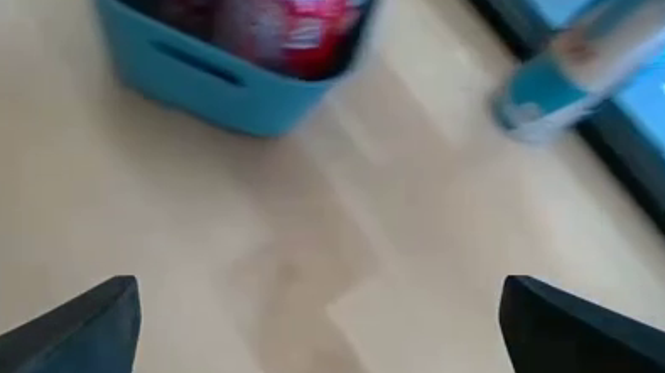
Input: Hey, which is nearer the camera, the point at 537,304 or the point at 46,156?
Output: the point at 537,304
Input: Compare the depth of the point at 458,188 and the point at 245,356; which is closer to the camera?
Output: the point at 245,356
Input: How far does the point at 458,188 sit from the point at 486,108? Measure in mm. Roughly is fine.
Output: around 72 millimeters
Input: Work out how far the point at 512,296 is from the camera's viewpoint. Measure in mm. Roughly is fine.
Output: around 115 millimeters
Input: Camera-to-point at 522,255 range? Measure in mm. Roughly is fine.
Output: around 360 millimeters
